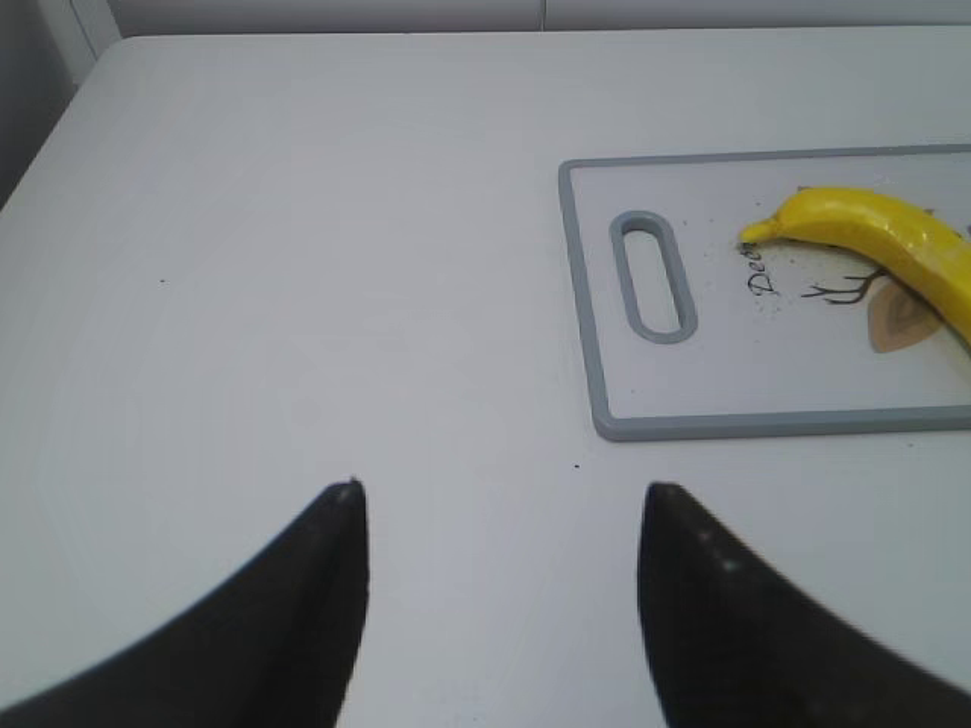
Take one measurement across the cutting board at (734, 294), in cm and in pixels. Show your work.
Physical span ~ 19.3 cm
Edge pixels: (577, 300), (905, 289)
Span in the image = sqrt((905 - 577)**2 + (300 - 289)**2) = 328 px
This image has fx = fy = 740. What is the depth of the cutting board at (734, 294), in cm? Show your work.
Distance from the camera = focal length * physical span / span in the image = 740 * 19.3 / 328 = 43.5 cm
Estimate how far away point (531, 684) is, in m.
0.31
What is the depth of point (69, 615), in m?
0.34
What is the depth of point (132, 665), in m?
0.07
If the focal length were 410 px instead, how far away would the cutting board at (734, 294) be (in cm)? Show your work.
Distance from the camera = focal length * physical span / span in the image = 410 * 19.3 / 328 = 24.1 cm
